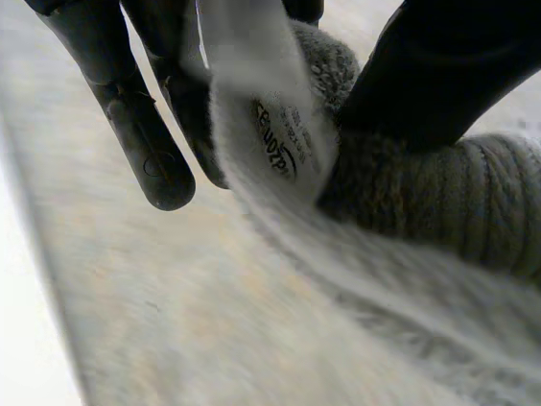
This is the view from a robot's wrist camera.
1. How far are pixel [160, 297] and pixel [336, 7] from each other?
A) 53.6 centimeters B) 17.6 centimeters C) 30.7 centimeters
A) 53.6 centimeters
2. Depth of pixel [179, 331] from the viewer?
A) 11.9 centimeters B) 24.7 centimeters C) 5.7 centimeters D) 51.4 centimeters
D) 51.4 centimeters
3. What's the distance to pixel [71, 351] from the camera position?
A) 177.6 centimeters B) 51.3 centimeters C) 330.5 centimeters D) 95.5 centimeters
B) 51.3 centimeters
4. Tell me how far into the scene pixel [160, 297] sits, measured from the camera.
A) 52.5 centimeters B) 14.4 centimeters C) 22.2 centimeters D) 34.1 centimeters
A) 52.5 centimeters
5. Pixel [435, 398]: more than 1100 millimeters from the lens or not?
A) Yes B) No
B) No
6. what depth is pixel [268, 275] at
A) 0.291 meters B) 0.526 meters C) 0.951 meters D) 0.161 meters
B) 0.526 meters
